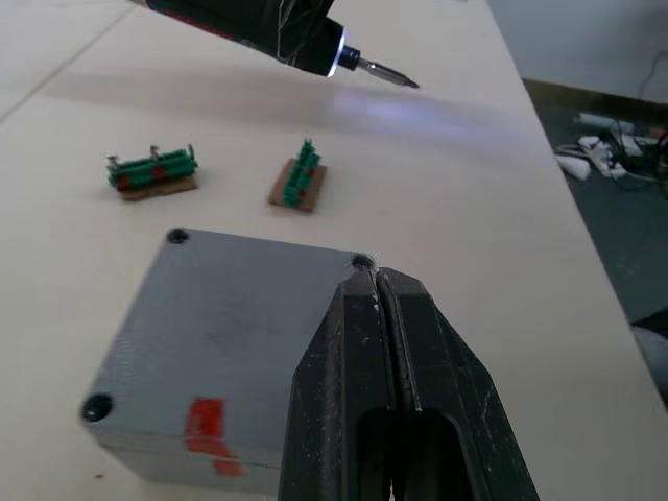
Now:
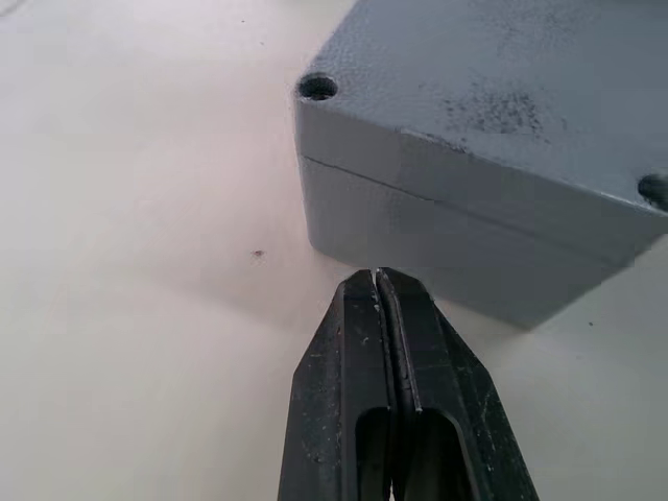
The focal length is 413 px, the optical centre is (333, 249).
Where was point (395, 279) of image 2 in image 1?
on the gripper
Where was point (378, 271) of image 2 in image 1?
on the gripper
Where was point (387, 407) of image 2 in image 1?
on the gripper
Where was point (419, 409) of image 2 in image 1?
on the gripper
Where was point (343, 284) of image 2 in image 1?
on the gripper
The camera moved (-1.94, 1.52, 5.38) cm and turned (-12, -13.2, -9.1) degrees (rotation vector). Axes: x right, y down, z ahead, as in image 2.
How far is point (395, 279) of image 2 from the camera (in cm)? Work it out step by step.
Match in image 1: it moves with the camera, so can't triangulate
Estimated depth ≈ 7.7 cm
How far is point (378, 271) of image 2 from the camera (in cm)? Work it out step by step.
Match in image 1: it moves with the camera, so can't triangulate
Estimated depth ≈ 8.0 cm
